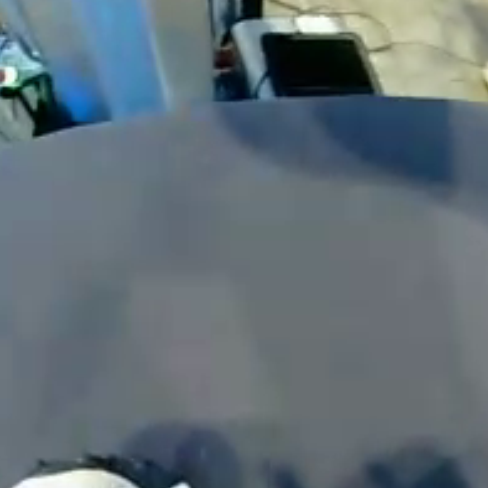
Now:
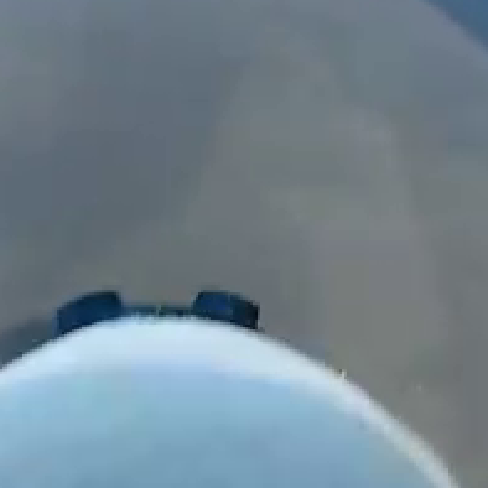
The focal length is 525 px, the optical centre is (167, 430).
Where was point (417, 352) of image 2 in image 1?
[252, 429]
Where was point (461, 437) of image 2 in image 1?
[288, 474]
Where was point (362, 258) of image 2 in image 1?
[214, 379]
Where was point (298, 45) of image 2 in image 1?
[172, 235]
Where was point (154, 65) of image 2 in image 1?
[87, 277]
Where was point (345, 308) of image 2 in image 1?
[204, 412]
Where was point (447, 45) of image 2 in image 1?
[285, 188]
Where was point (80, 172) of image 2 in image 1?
[55, 358]
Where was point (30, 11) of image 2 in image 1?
[11, 243]
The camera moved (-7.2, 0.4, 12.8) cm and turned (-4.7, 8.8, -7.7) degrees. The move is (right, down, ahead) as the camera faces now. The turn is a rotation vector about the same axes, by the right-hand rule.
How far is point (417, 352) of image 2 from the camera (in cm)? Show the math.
In image 1: (252, 429)
Lens distortion: too large to triangulate
Depth by eye ≈ 14.5 cm
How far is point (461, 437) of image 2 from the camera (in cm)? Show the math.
In image 1: (288, 474)
Lens distortion: too large to triangulate
Depth by eye ≈ 14.4 cm
